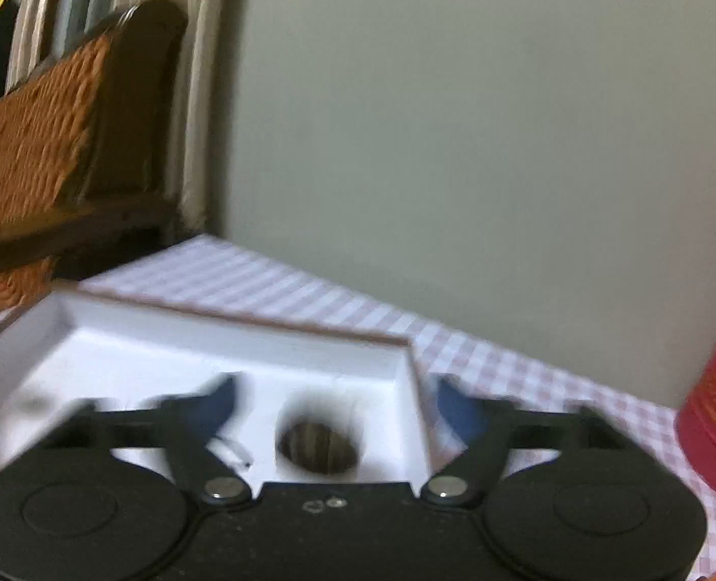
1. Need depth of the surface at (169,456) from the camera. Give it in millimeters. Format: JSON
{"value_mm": 63}
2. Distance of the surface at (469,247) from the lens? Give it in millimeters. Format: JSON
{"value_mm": 416}
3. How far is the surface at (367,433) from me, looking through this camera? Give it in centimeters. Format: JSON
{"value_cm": 25.3}
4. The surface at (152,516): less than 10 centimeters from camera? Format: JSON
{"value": true}
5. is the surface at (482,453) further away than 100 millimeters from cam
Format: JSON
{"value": false}
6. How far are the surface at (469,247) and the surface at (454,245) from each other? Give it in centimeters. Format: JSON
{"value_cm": 1.8}
